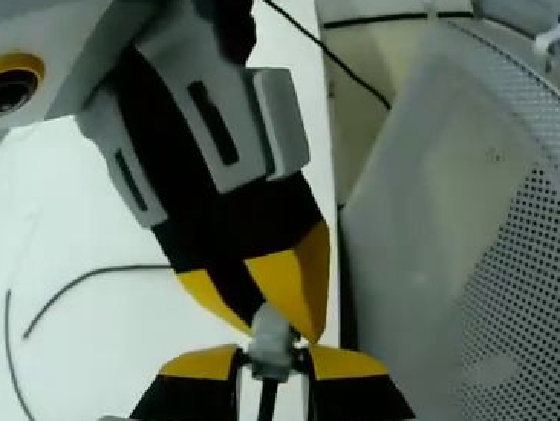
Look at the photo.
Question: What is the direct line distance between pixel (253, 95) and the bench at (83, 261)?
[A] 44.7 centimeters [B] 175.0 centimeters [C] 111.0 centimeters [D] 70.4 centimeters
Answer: A

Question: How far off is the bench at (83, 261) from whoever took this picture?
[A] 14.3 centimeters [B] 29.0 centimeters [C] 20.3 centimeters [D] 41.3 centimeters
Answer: D

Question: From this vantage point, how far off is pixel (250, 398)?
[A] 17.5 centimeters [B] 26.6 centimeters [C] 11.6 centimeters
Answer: B

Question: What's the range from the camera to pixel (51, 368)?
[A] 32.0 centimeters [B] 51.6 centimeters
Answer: A

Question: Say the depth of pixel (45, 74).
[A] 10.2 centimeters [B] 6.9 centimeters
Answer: B

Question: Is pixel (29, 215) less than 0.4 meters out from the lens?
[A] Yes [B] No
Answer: B

